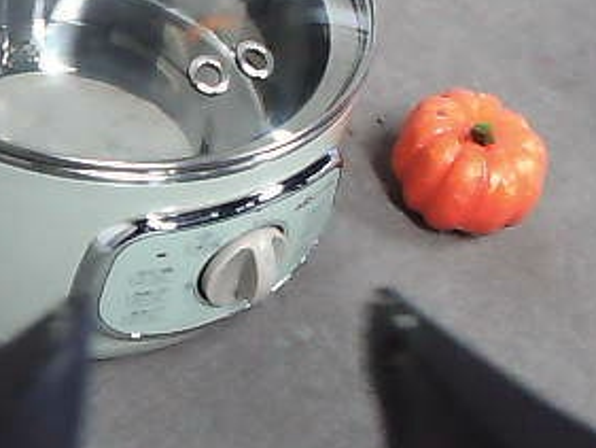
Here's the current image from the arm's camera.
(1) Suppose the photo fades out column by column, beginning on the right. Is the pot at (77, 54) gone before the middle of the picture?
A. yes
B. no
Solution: B. no
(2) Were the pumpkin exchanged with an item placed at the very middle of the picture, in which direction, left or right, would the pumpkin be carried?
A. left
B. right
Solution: A. left
